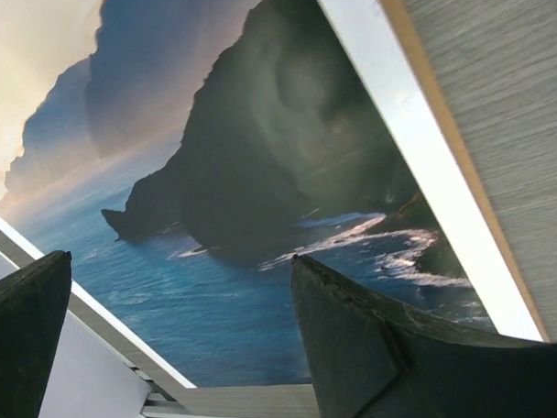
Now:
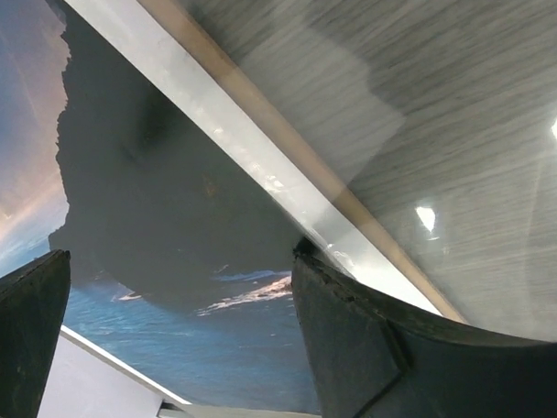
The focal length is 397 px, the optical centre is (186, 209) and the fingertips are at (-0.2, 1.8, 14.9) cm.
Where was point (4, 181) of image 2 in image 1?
[118, 118]
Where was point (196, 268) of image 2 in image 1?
[283, 214]
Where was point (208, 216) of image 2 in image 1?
[322, 157]
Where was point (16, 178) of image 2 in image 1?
[136, 115]
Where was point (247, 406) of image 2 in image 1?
[263, 382]
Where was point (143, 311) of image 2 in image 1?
[199, 269]
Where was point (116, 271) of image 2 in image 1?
[192, 223]
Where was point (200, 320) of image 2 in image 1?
[259, 276]
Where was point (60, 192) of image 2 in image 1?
[179, 130]
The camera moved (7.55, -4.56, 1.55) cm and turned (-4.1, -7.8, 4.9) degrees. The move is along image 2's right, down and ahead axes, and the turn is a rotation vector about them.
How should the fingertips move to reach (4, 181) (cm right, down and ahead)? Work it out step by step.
Same point in image 1: (118, 118)
Lens distortion: small
Corrected for the turn = (118, 118) rotated by (4.1, 7.8, -4.9) degrees = (163, 93)
Shift in x = 163 − 4 = 159 px
Pixels from centre = 163 − 186 = -23 px
Depth = (focal length × move right − pixels from centre × move ahead) / shift = (397 × 7.55 − (-23) × 1.55) / 159 = (2997.35 − (-35.65)) / 159 = 3033 / 159 = 19.1 cm
Right of the camera = (x − centre x) × depth / focal length = (4 − 186) × 19.1 / 397 = -8.8 cm
Down from the camera = (y − centre y) × depth / focal length = (181 − 209) × 19.1 / 397 = -1.3 cm
Offset = (right, down, depth) − fingertips = (-8.8, -1.3, 19.1) − (-0.2, 1.8, 14.9) = (-8.6, -3.1, 4.2) cm
Between the fingers? no
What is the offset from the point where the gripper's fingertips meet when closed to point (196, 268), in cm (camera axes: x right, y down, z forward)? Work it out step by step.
Same point in image 1: (283, 214)
Lens distortion: small
Corrected for the turn = (283, 214) rotated by (4.1, 7.8, -4.9) degrees = (342, 174)
Shift in x = 342 − 196 = 146 px
Pixels from centre = 342 − 186 = 156 px
Depth = (focal length × move right − pixels from centre × move ahead) / shift = (397 × 7.55 − 156 × 1.55) / 146 = (2997.35 − 241.8) / 146 = 2755.55 / 146 = 18.9 cm
Right of the camera = (x − centre x) × depth / focal length = (196 − 186) × 18.9 / 397 = 0.5 cm
Down from the camera = (y − centre y) × depth / focal length = (268 − 209) × 18.9 / 397 = 2.8 cm
Offset = (right, down, depth) − fingertips = (0.5, 2.8, 18.9) − (-0.2, 1.8, 14.9) = (0.7, 1.0, 4.0) cm
Between the fingers? no
